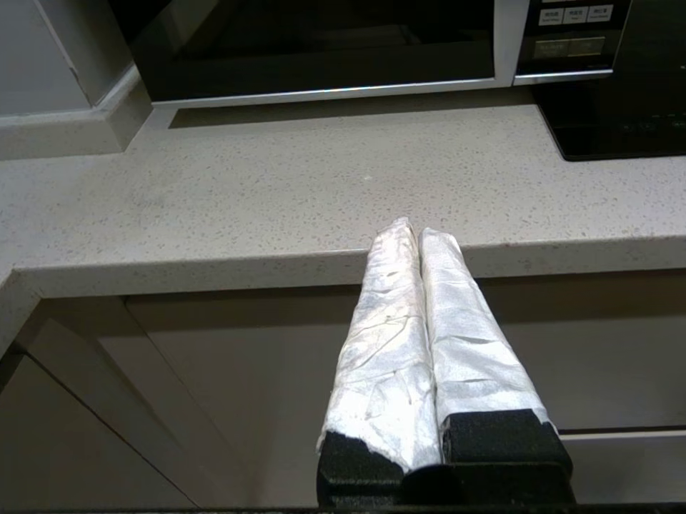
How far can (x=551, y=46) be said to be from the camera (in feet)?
1.418

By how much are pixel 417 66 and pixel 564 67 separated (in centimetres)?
14.3

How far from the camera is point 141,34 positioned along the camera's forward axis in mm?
461

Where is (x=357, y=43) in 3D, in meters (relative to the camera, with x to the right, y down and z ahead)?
(0.015, -0.204, 0.448)

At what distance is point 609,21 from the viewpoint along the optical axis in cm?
41.2

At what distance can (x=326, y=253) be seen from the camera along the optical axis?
1.199 feet

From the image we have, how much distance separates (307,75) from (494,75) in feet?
0.610

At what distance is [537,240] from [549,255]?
1.8 centimetres

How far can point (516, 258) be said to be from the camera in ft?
1.163

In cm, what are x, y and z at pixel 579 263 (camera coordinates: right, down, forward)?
(18.5, 0.5, 35.3)

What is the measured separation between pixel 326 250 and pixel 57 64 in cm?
32.9

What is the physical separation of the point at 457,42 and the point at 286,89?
0.176 metres

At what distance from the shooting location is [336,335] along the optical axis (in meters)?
0.445

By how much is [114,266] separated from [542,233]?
1.116 feet

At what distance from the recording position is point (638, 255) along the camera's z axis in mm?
344

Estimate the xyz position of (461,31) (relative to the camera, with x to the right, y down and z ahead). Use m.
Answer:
(0.111, -0.211, 0.431)

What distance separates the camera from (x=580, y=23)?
0.415 meters

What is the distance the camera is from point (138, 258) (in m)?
0.387
